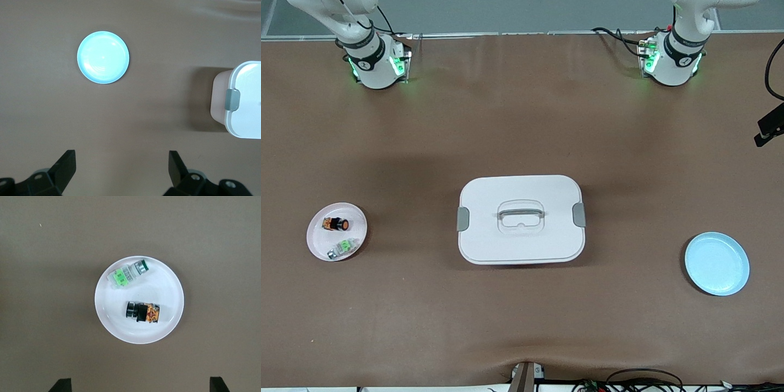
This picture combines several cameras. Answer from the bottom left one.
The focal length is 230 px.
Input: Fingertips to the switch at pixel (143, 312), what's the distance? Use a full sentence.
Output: The switch at pixel (143, 312) sits 0.313 meters from the gripper's fingertips.
